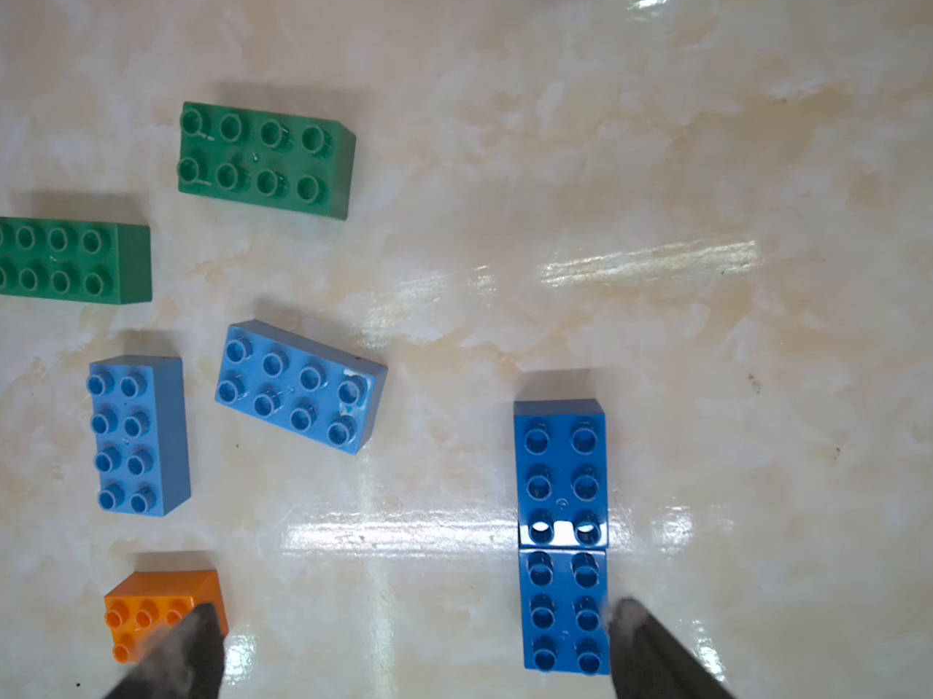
> Relative to my fingertips, how far to the side is the orange brick at (154, 602) (metres)?
0.119 m left
> After going 0.05 m forward, am I still short of the orange brick at (154, 602)? Yes or no?
Yes
